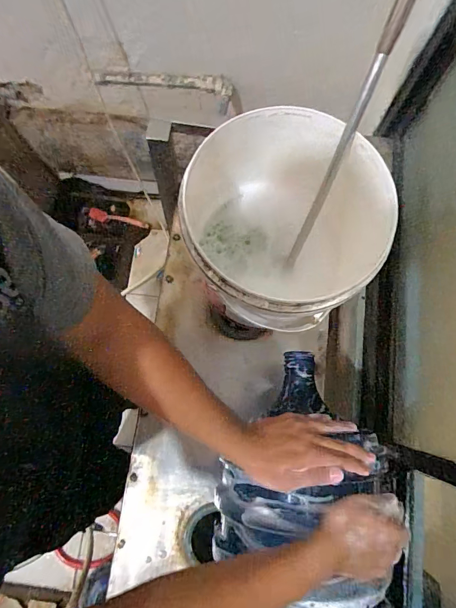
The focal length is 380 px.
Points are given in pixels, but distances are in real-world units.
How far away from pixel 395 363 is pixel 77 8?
3.439 feet

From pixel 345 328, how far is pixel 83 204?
1.29 m

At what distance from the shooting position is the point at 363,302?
0.83 metres

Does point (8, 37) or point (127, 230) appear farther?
point (127, 230)

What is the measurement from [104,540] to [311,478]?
114.7 centimetres

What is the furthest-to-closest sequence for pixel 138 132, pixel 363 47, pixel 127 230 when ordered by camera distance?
pixel 127 230, pixel 138 132, pixel 363 47

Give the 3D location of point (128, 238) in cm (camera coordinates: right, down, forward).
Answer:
(-41.3, -27.2, 156.7)

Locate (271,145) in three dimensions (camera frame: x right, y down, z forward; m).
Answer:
(0.071, -0.261, 0.621)

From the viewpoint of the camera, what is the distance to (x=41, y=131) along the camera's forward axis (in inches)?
49.20

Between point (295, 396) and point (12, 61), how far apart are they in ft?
3.79

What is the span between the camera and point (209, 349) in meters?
0.79

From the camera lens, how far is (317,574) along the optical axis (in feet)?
1.33

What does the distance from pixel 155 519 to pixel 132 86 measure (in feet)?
3.52

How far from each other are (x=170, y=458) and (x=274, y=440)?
1.096 feet

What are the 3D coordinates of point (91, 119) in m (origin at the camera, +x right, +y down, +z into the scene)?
(-0.426, -0.576, 1.177)

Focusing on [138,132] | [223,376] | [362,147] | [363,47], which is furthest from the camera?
[138,132]

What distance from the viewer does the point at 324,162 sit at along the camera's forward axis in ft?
2.29

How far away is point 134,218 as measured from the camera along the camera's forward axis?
1.54m

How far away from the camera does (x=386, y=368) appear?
0.77 m

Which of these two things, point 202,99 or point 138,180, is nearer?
point 202,99

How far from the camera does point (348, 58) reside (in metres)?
0.88

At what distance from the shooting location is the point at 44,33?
3.070ft
